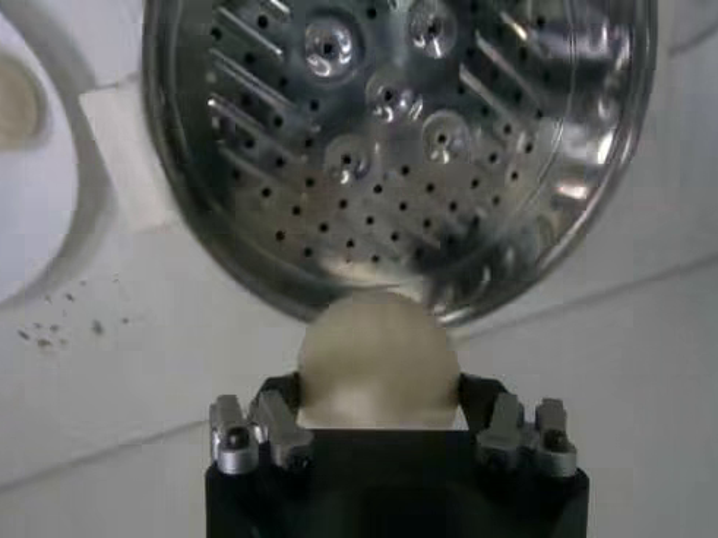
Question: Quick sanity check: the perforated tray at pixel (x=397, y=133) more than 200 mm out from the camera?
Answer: yes

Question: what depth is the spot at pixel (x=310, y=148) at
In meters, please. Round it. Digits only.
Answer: 0.32

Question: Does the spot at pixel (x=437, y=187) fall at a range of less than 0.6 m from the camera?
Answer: yes

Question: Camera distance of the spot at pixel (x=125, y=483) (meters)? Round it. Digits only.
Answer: 0.49

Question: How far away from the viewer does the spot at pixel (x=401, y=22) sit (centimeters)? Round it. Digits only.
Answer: 31

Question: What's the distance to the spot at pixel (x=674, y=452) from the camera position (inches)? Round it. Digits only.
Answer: 17

